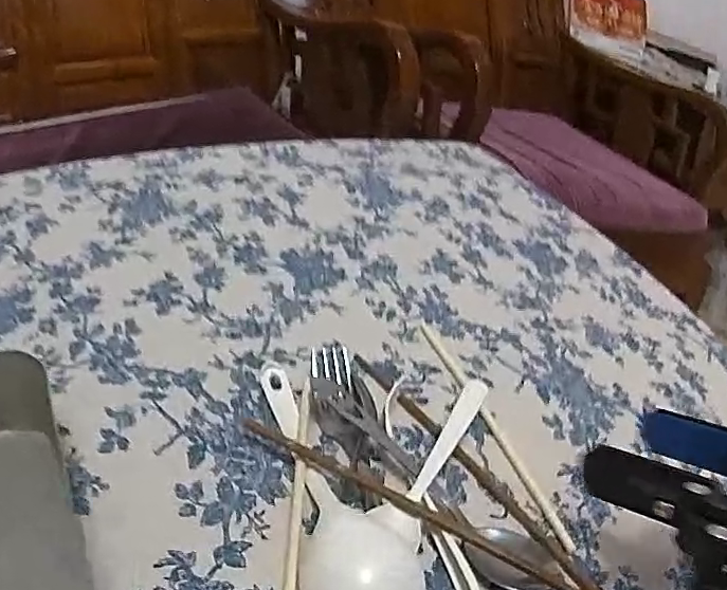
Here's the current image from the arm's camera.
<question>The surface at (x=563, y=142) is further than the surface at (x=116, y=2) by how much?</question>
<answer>~20.5 cm.</answer>
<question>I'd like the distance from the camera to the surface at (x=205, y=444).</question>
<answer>~32.9 cm.</answer>
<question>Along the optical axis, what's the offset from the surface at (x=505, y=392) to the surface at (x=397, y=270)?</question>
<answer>~11.0 cm.</answer>
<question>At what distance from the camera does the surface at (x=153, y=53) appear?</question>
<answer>~122.6 cm.</answer>
